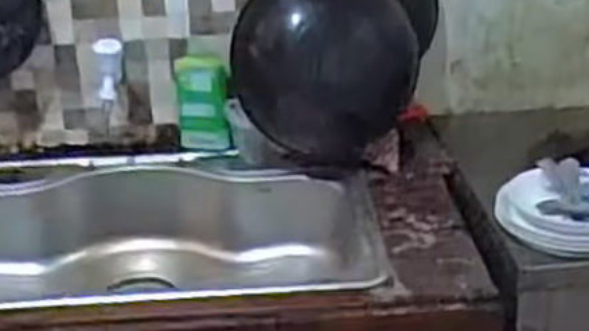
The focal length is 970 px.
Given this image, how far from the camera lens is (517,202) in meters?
1.483

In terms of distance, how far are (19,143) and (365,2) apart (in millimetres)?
722

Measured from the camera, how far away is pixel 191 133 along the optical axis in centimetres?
181.7

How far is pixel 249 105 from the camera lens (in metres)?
1.751

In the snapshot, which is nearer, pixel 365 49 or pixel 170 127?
pixel 365 49

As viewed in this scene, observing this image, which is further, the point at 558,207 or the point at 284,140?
the point at 284,140

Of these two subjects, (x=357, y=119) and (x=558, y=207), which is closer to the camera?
(x=558, y=207)

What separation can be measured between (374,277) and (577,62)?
2.183 feet

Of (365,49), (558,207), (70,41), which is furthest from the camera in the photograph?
(70,41)

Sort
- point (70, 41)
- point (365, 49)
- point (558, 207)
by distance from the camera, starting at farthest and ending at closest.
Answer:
point (70, 41) > point (365, 49) > point (558, 207)

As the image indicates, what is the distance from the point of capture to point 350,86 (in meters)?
1.665

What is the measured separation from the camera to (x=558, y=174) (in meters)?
1.514

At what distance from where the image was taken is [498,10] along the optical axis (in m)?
1.812

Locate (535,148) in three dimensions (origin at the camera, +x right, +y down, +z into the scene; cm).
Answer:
(42.4, -3.0, 171.0)

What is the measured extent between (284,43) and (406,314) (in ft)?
1.845

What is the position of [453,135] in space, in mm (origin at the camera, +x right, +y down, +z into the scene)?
(299, -57, 1826)

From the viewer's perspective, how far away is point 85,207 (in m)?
1.816

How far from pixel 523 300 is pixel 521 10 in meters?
0.613

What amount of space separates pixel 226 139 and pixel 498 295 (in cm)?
63.8

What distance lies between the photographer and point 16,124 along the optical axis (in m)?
1.846

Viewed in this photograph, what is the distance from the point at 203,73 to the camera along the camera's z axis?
1789 mm

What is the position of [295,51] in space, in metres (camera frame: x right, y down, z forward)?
(0.001, -0.196, 1.679)

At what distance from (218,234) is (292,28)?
1.399ft
